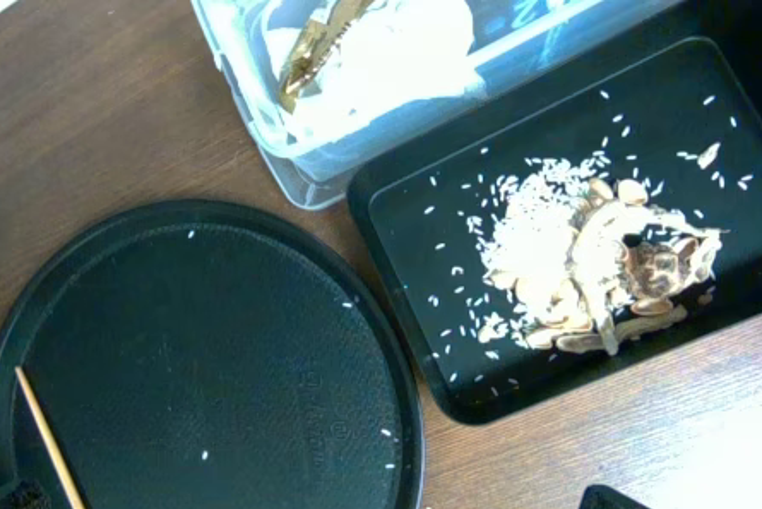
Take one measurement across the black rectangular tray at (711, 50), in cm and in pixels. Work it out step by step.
Real size ≈ 19.7 cm
Edges: (556, 68), (675, 346)
Size in pixels = √((675 - 556)² + (346 - 68)²) = 302 px
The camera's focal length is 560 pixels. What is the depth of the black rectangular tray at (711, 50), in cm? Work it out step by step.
Distance from the camera = focal length × real size / size in pixels = 560 × 19.7 / 302 = 36.5 cm
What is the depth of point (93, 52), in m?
0.481
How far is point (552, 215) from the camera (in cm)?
37.7
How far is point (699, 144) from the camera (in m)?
0.360
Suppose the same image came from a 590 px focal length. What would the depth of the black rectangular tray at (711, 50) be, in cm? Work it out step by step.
Distance from the camera = focal length × real size / size in pixels = 590 × 19.7 / 302 = 38.5 cm
